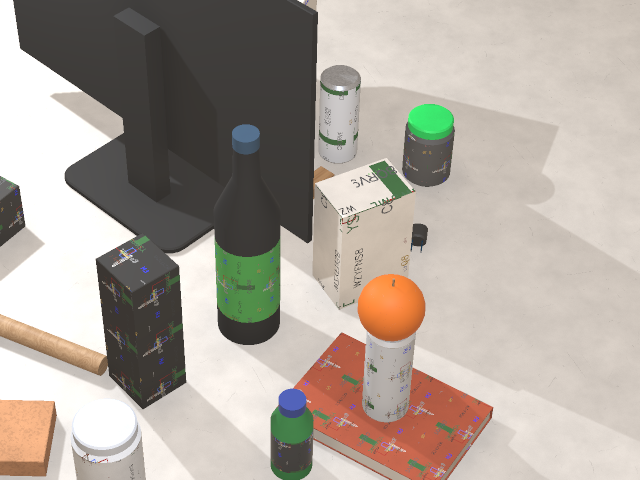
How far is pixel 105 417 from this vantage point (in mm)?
1535

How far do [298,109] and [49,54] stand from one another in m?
0.491

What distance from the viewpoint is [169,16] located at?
1.765 metres

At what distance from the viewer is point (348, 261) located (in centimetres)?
179.5

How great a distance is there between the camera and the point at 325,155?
203.4cm

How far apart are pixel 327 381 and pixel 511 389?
0.715ft

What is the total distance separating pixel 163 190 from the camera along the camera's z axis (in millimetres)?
1962

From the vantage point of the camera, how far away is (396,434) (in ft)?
5.531

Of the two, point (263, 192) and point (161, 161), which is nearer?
point (263, 192)

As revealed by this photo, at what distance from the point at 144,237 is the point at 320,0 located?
0.777 m

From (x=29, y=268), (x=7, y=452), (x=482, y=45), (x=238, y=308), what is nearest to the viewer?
(x=7, y=452)

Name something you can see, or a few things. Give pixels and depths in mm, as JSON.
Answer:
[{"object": "can", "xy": [339, 113], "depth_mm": 1974}, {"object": "monitor", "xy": [185, 103], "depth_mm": 1839}]

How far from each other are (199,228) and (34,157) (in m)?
0.273

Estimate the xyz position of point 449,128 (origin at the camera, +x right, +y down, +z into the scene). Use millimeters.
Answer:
(168, -145, 1950)

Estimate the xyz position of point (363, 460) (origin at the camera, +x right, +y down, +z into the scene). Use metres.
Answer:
(0.049, 0.246, 1.676)

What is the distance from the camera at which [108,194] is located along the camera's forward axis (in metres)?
1.973

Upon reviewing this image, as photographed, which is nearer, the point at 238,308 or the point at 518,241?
the point at 238,308

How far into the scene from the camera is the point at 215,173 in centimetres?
187.4
